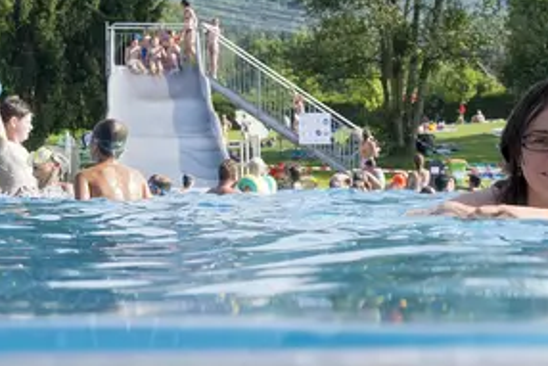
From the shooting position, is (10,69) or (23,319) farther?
(10,69)

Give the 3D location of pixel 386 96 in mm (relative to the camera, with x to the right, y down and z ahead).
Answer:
(3361, -2579, 29721)

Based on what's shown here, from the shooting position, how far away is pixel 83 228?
5.09 m

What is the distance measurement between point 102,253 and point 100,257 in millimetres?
136

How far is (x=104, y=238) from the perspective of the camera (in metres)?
4.65

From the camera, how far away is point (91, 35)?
89.9ft

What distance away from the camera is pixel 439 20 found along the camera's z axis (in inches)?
1172

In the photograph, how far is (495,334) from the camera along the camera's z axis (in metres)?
1.94

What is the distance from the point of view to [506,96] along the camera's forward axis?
5337 cm

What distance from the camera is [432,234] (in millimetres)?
4440

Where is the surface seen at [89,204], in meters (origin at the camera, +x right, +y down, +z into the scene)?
(-1.20, 0.14, 6.45)

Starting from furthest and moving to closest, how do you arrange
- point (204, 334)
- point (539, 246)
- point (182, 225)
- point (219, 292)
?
point (182, 225), point (539, 246), point (219, 292), point (204, 334)

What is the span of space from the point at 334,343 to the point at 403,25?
91.9ft

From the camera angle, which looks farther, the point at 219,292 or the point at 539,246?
the point at 539,246

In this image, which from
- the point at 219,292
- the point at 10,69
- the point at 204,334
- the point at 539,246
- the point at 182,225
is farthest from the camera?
the point at 10,69

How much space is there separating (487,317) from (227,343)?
685 mm

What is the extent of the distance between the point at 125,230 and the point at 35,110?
907 inches

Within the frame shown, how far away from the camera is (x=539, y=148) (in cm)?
424

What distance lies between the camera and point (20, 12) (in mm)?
26729

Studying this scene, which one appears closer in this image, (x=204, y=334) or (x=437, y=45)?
(x=204, y=334)

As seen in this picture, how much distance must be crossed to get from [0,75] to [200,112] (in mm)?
9031

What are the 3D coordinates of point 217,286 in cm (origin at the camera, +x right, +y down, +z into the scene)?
(-17, 31, 299)

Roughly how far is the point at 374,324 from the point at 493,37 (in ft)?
95.8
